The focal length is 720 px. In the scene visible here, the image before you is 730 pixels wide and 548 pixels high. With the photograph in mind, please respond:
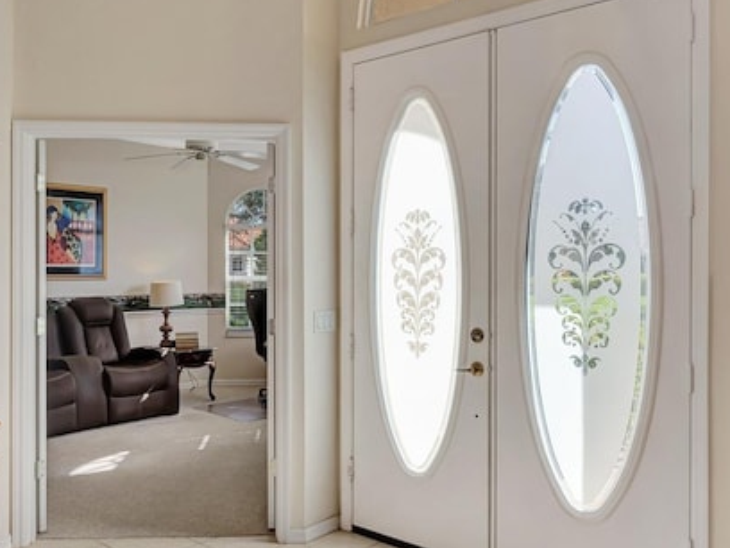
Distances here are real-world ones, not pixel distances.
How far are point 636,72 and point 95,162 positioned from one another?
6.35 metres

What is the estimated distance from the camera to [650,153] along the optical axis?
2.74 meters

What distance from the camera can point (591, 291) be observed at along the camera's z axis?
292 centimetres

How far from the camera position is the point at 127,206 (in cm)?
794

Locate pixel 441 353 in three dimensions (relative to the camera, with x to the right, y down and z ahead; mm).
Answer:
(362, 380, 3428)

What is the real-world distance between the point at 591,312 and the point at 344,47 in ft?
6.23

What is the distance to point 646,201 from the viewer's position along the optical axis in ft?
9.02

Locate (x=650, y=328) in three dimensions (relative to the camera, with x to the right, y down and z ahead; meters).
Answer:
(1.08, 0.21, 2.75)

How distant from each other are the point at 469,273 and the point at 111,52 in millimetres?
2100

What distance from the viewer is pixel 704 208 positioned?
262cm

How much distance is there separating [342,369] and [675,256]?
176 centimetres

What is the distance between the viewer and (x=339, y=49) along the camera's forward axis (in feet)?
12.5

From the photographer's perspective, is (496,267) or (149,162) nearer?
(496,267)

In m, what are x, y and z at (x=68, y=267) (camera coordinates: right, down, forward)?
(-3.14, -0.07, 7.50)

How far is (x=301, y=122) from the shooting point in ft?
12.0

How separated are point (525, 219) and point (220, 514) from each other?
240 cm

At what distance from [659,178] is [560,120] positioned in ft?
1.57

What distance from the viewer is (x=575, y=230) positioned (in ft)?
9.71

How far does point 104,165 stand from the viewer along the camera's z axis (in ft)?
25.5

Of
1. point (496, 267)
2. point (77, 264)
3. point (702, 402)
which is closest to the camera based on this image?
point (702, 402)

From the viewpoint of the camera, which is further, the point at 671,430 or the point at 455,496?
the point at 455,496

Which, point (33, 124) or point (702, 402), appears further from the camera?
point (33, 124)

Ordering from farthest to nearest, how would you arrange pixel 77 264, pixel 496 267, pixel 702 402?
pixel 77 264 → pixel 496 267 → pixel 702 402
